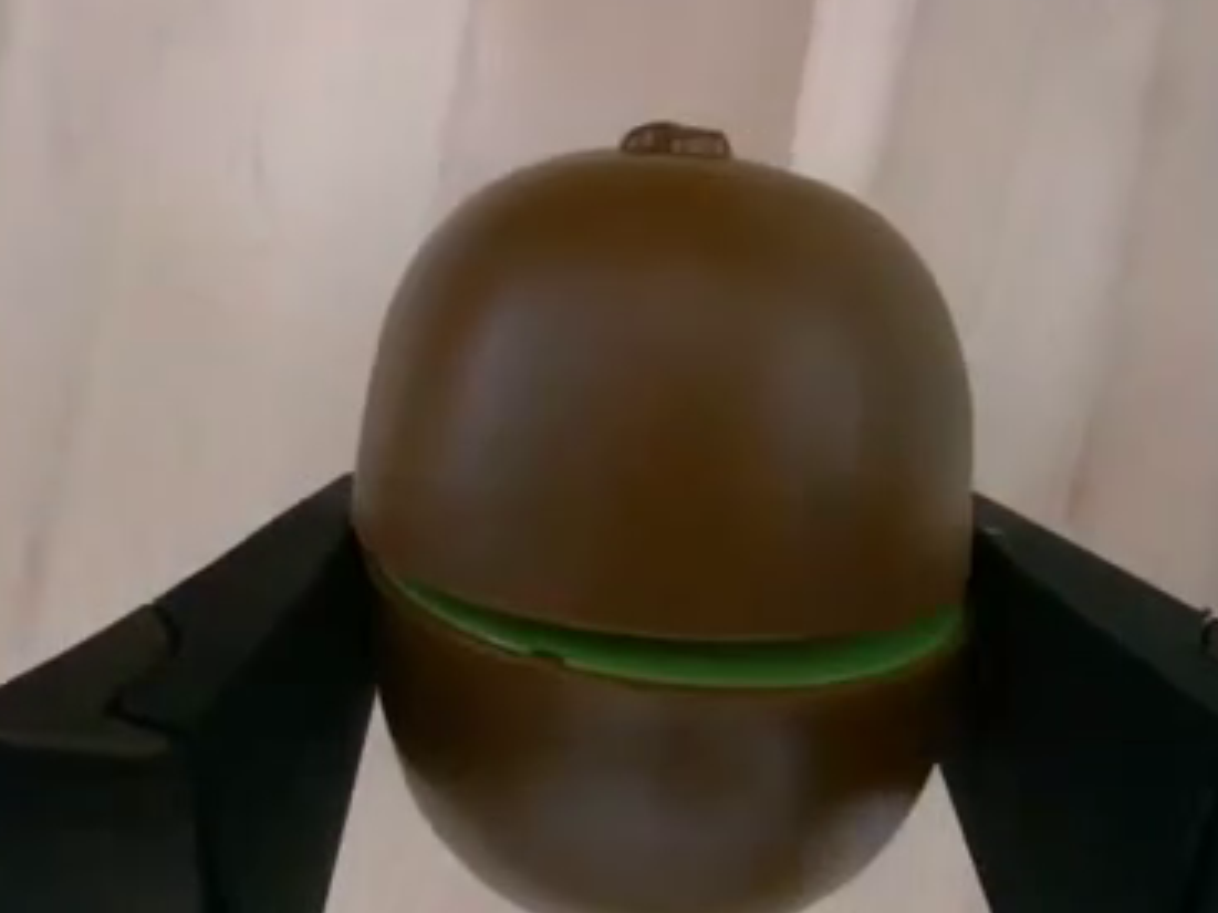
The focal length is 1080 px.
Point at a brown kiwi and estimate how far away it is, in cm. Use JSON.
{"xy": [662, 526], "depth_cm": 7.0}
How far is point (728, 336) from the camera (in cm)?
7.1
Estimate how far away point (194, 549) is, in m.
0.15
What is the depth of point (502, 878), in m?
0.08
